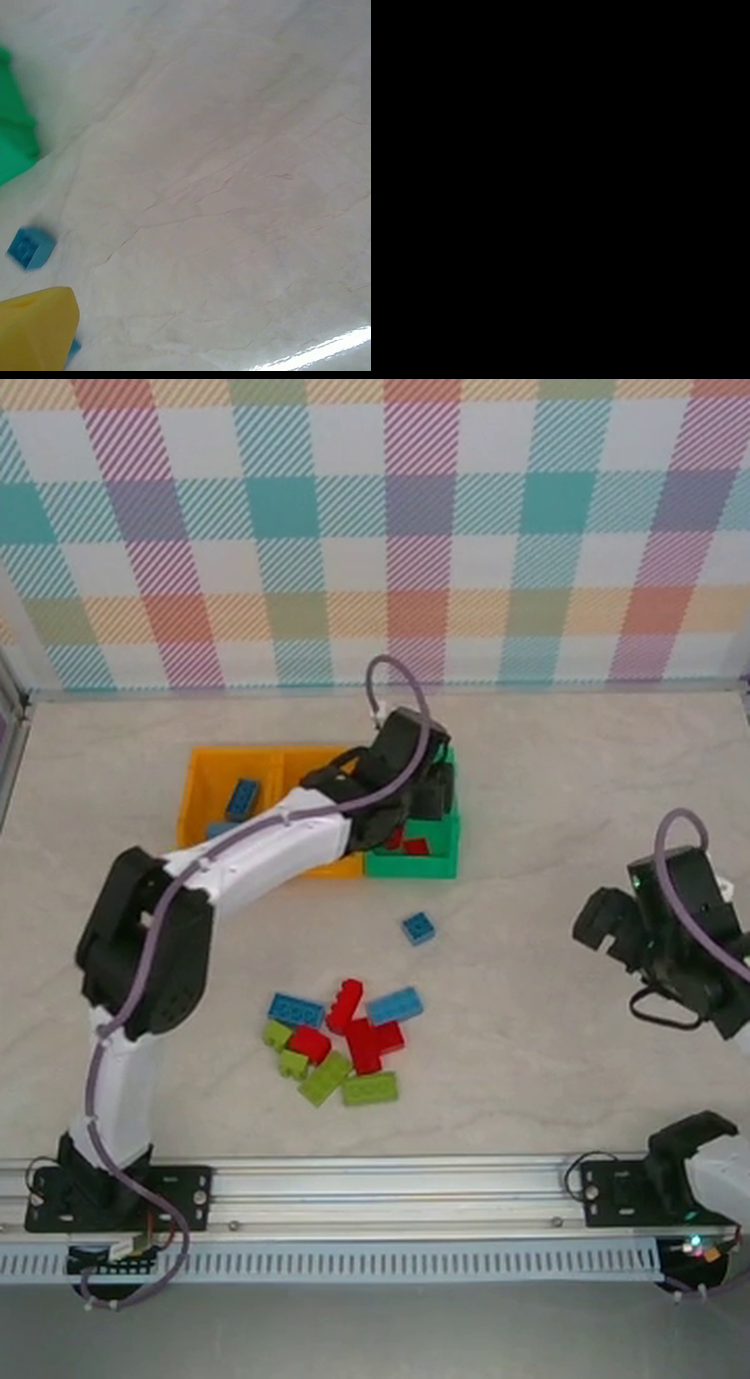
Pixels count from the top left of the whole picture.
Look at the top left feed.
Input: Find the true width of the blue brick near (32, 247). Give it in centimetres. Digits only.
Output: 3.8
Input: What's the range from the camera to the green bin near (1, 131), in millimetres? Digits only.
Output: 275
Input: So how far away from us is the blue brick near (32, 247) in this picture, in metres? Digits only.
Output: 0.298
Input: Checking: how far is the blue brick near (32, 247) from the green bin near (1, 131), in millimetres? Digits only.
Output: 114
